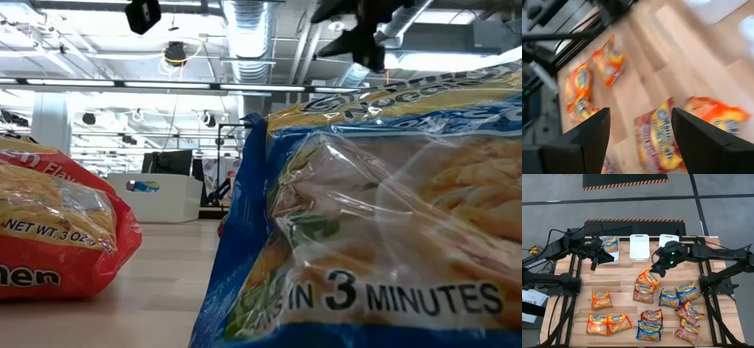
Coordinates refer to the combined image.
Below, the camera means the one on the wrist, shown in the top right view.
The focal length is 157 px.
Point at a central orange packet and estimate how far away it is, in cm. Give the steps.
Pixel: (715, 116)
Opposite edges: (688, 99), (740, 122)
Size in pixels = √((740 − 688)² + (122 − 99)²) = 57 px
Physical size ≈ 9.9 cm
Distance = focal length × physical size / size in pixels = 157 × 9.9 / 57 = 27.3 cm
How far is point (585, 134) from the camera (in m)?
0.067
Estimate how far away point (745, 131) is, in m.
0.267
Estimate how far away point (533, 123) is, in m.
1.412
